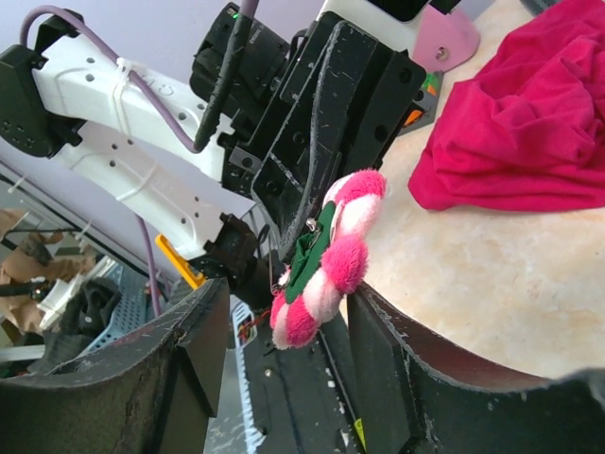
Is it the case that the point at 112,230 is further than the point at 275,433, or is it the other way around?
the point at 112,230

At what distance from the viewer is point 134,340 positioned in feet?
0.287

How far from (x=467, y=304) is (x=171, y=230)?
1.107 ft

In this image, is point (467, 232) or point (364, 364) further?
point (467, 232)

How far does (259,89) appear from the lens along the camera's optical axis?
0.283 meters

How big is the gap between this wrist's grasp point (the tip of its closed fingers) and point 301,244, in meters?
0.017

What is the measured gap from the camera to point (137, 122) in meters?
0.357

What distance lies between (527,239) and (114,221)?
2.367 feet

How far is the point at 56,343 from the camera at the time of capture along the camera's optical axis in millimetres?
799

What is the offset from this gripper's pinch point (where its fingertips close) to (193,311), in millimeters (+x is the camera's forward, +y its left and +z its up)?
(-43, 22, 0)

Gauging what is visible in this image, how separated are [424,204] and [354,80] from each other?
325 millimetres

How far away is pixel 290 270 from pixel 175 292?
2.394 feet

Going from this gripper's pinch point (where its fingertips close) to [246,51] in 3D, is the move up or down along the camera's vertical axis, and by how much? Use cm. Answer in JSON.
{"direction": "up", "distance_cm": 13.8}

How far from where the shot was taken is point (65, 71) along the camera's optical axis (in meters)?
0.340

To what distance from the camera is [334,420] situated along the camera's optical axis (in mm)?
406

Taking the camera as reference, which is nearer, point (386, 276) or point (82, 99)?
point (82, 99)

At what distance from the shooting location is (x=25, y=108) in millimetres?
357

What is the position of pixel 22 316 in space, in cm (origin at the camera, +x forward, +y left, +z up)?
(139.1, 97.5, -31.1)

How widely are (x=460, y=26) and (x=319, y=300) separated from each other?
2.209 feet

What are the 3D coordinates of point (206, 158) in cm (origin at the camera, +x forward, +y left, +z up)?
(35.0, 8.2, 5.9)

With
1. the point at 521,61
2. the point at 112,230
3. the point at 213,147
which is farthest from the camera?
the point at 112,230

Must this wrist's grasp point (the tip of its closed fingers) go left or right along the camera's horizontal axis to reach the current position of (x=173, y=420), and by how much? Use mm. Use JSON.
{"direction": "left", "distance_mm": 20}

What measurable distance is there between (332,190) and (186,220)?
358mm

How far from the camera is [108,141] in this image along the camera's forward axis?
0.433 m

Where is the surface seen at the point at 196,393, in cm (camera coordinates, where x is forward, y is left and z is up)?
(9.9, 2.6, -4.1)

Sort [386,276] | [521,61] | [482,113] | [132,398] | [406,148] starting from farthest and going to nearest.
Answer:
[406,148] > [521,61] > [386,276] > [482,113] > [132,398]

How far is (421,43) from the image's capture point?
0.669 m
